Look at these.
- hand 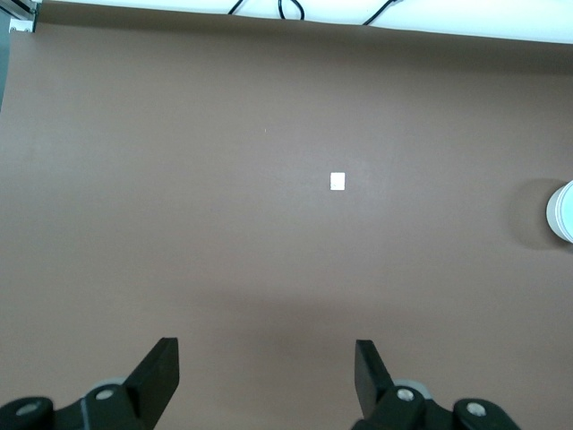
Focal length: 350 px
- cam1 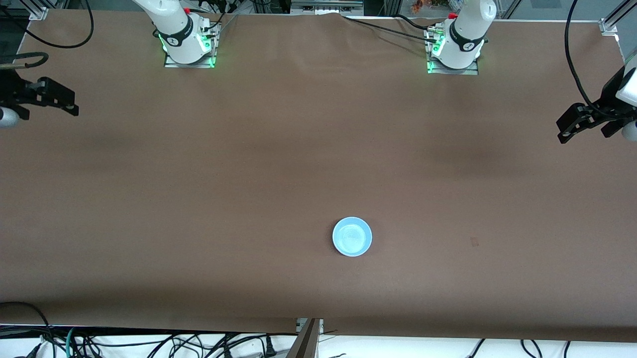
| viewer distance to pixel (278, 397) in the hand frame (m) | 0.624 |
